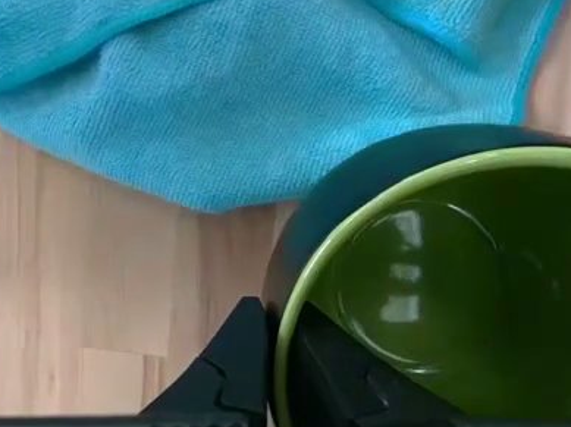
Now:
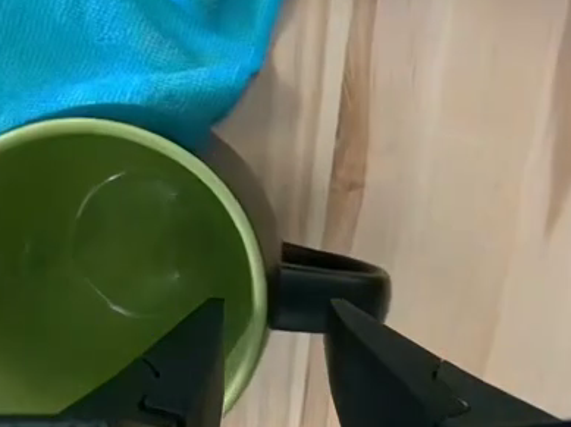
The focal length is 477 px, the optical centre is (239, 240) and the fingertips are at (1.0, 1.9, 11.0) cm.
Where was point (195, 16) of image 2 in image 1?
[463, 57]
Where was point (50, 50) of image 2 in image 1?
[318, 96]
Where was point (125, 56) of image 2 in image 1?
[388, 99]
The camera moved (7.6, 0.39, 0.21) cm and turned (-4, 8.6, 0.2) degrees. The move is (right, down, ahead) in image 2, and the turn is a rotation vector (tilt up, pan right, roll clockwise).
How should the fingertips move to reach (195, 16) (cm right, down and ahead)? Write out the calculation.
In image 1: (463, 57)
Lens distortion: small
Corrected for the turn = (463, 57) rotated by (4, -8.6, -0.2) degrees = (385, 29)
Disparity in x = 385 - 195 = 190 px
Pixels from centre = 385 - 239 = 146 px
Depth = (focal length · move right - pixels from centre · move ahead) / disparity = (477 · 7.6 - 146 · 0.21) / 190 = (3625.2 - 30.66) / 190 = 3594.54 / 190 = 18.9 cm
Right of the camera = (x - centre x) · depth / focal length = (195 - 239) · 18.9 / 477 = -1.7 cm
Down from the camera = (y - centre y) · depth / focal length = (16 - 240) · 18.9 / 477 = -8.9 cm
From the fingertips = (right, down, depth) - fingertips = (-1.7, -8.9, 18.9) - (1.0, 1.9, 11.0) = (-2.7, -10.8, 7.9) cm
Between the fingers? no
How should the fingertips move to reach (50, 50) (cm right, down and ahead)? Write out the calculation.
In image 1: (318, 96)
Lens distortion: small
Corrected for the turn = (318, 96) rotated by (4, -8.6, -0.2) degrees = (246, 61)
Disparity in x = 246 - 50 = 196 px
Pixels from centre = 246 - 239 = 7 px
Depth = (focal length · move right - pixels from centre · move ahead) / disparity = (477 · 7.6 - 7 · 0.21) / 196 = (3625.2 - 1.47) / 196 = 3623.73 / 196 = 18.5 cm
Right of the camera = (x - centre x) · depth / focal length = (50 - 239) · 18.5 / 477 = -7.3 cm
Down from the camera = (y - centre y) · depth / focal length = (50 - 240) · 18.5 / 477 = -7.4 cm
From the fingertips = (right, down, depth) - fingertips = (-7.3, -7.4, 18.5) - (1.0, 1.9, 11.0) = (-8.3, -9.3, 7.5) cm
Between the fingers? no
